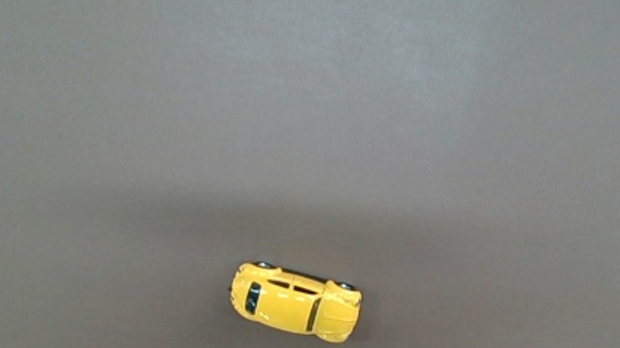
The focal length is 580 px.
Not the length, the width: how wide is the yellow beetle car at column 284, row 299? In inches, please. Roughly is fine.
The real width of the yellow beetle car at column 284, row 299 is roughly 2 in.

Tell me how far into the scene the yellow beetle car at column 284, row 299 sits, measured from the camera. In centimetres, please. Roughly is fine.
In camera coordinates, the yellow beetle car at column 284, row 299 has a depth of 46 cm.

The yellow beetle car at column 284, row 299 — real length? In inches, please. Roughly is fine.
From one end to the other, the yellow beetle car at column 284, row 299 is roughly 4 in.

